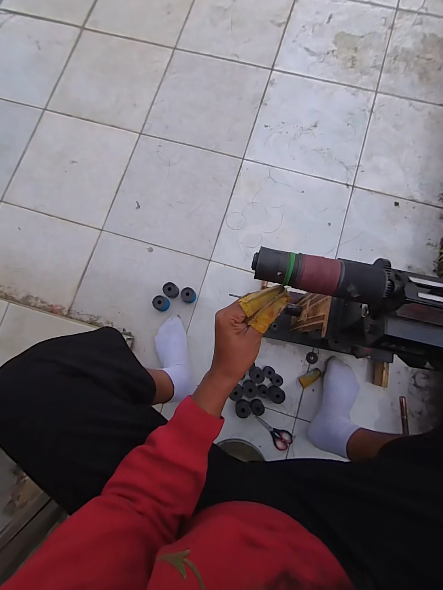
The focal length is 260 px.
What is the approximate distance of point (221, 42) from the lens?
3.398 feet

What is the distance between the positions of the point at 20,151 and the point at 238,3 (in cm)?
105.0

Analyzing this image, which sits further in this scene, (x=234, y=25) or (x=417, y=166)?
(x=234, y=25)

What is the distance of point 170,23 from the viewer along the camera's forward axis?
1062 mm

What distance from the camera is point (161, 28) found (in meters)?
1.060

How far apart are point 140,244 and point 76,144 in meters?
0.475

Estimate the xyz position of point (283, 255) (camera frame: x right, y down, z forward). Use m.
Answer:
(0.073, -0.046, 0.307)

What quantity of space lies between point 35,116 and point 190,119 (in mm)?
593

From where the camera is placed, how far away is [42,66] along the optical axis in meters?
1.049

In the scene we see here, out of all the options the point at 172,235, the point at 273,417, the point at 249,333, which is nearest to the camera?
the point at 249,333

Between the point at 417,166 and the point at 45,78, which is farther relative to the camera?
the point at 45,78

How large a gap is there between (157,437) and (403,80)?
1395 mm

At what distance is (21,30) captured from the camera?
1083 millimetres

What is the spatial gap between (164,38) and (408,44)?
942 mm

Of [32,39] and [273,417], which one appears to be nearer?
[273,417]

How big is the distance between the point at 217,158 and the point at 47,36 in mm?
901

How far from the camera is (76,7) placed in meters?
1.096

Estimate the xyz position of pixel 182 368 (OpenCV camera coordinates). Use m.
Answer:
(-0.109, 0.208, 0.743)

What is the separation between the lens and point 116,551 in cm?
27.6

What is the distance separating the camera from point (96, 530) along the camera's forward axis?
0.283m

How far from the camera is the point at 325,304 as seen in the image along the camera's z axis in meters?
0.495

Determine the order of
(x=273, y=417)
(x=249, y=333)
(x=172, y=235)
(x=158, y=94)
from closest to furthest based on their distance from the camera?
1. (x=249, y=333)
2. (x=273, y=417)
3. (x=172, y=235)
4. (x=158, y=94)

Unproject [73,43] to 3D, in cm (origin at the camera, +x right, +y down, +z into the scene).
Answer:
(-60.1, -102.4, 107.0)
